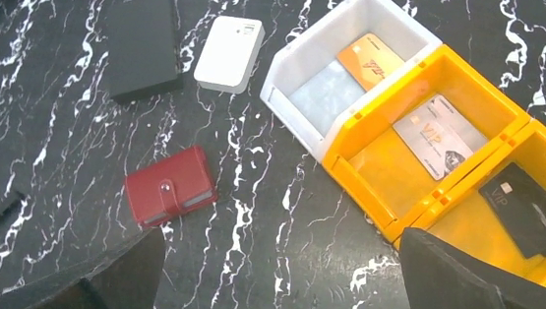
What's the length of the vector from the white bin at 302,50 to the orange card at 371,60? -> approx. 9.8 centimetres
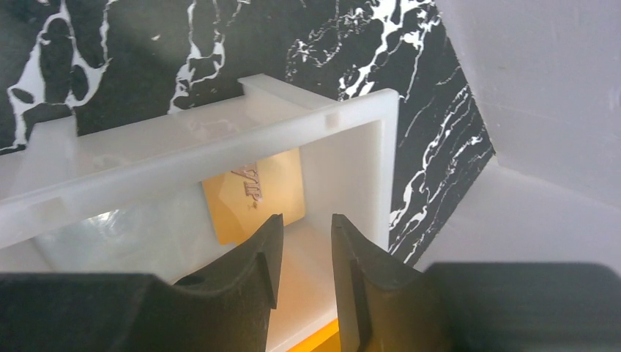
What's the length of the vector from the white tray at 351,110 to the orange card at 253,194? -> approx. 9.8 centimetres
